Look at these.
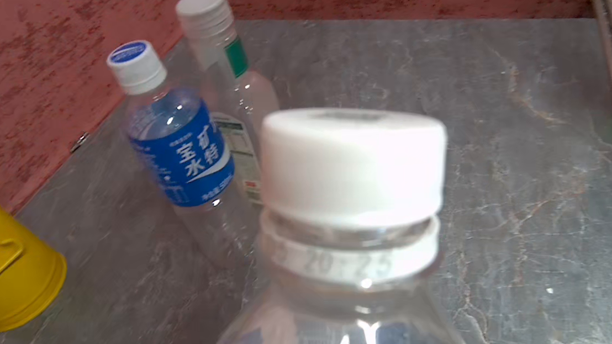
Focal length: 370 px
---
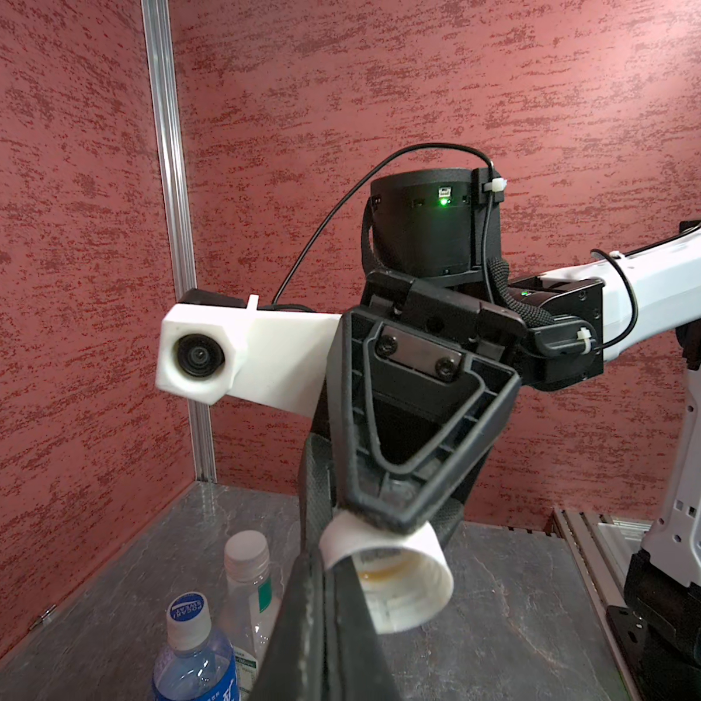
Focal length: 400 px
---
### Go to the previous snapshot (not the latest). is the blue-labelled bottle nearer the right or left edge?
left

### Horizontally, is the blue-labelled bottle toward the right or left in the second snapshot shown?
left

